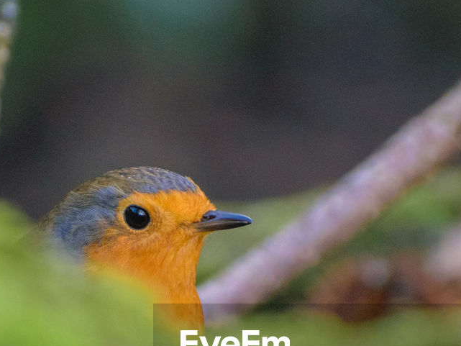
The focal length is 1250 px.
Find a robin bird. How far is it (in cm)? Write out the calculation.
Location: (142, 231)
Opposite edges: (55, 206), (201, 250)
Size in pixels = √((201 − 55)² + (250 − 206)²) = 152 px
Physical size ≈ 3.2 cm
Depth = focal length × physical size ÷ size in pixels = 1250 × 3.2 ÷ 152 = 26.3 cm
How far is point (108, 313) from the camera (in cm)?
21.6
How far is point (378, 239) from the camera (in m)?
0.37
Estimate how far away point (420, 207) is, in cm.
38.8
